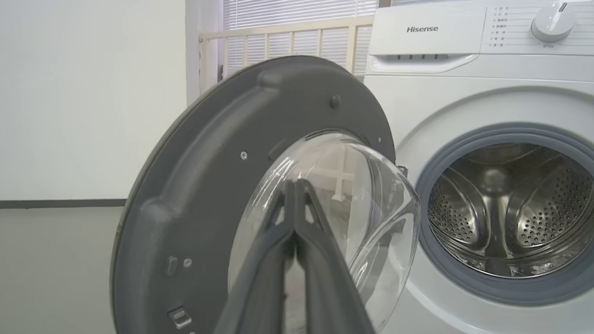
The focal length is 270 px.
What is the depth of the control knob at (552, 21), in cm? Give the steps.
True span ≈ 5.9 cm
Edge pixels: (546, 5), (560, 40)
Span in the image = √((560 − 546)² + (40 − 5)²) = 38 px
Distance from the camera = focal length × true span / span in the image = 270 × 5.9 / 38 = 41.9 cm
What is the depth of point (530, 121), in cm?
45.8
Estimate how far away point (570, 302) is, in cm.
46.2
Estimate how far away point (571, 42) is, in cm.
41.0
